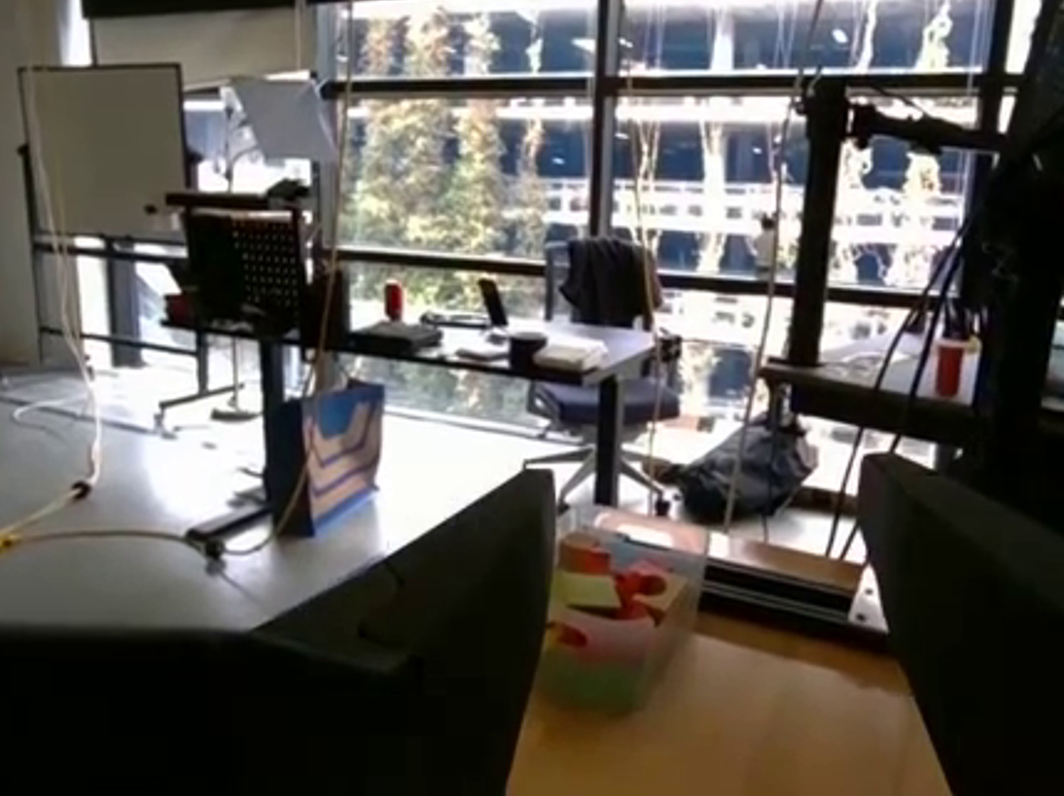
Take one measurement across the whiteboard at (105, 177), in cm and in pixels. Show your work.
Real size: about 72.6 cm
Edges: (102, 68), (107, 237)
Size in pixels = sqrt((107 - 102)^2 + (237 - 68)^2) = 169 px
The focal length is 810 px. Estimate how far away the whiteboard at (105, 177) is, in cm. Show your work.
Depth = focal length * real size / size in pixels = 810 * 72.6 / 169 = 348.0 cm
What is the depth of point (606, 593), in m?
0.644
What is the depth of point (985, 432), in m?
0.641
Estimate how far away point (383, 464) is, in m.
3.630
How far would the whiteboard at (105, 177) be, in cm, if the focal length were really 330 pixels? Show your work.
Depth = focal length * real size / size in pixels = 330 * 72.6 / 169 = 141.8 cm
